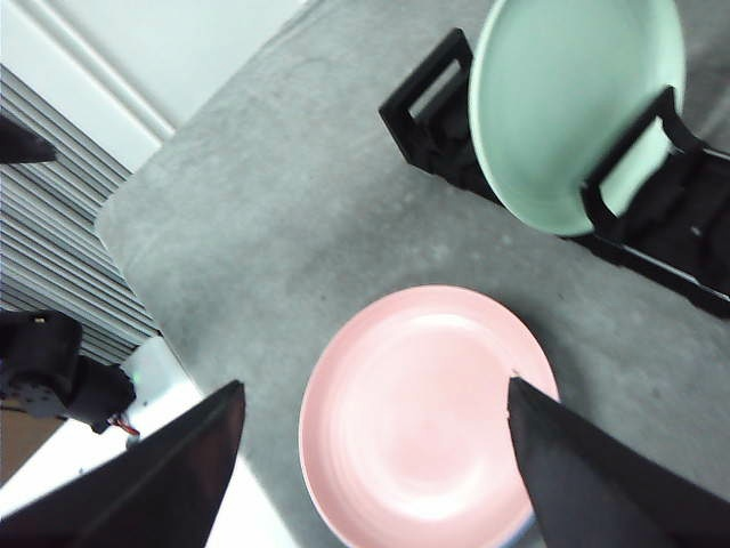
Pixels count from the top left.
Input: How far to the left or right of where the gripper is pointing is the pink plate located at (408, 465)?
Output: Right 25 mm.
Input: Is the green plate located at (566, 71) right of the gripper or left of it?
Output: Right.
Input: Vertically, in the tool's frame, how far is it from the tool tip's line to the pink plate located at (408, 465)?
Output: Down 199 mm.
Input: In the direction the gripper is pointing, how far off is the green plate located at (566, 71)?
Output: Roughly 299 mm.
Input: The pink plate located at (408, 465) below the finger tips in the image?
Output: Yes.
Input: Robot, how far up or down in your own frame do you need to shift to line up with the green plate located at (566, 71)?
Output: Up 72 mm.
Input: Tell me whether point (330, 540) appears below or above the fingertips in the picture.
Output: Below.
